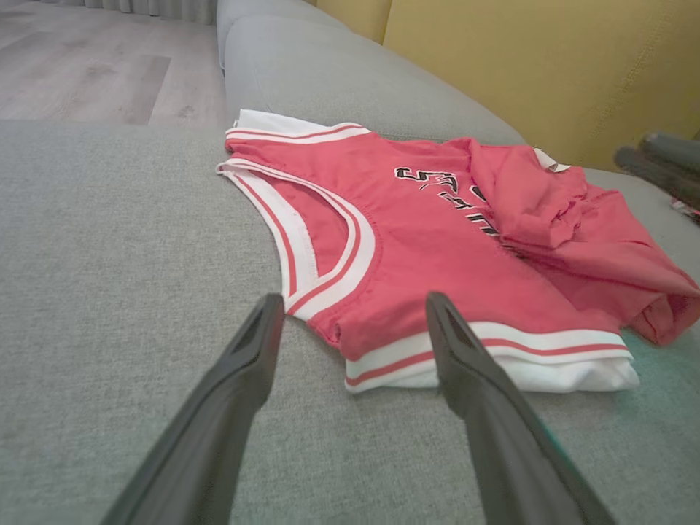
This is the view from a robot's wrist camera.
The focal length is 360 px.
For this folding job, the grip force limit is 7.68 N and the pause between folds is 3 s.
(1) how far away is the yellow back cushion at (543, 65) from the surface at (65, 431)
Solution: about 36.9 inches
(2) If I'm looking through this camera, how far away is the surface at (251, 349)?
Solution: about 3.2 inches
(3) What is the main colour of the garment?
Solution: The garment is mainly red.
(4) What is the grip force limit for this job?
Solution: The grip force limit is 7.68 N.
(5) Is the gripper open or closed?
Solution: It is open.
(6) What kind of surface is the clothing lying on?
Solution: A grey fabric sofa seat
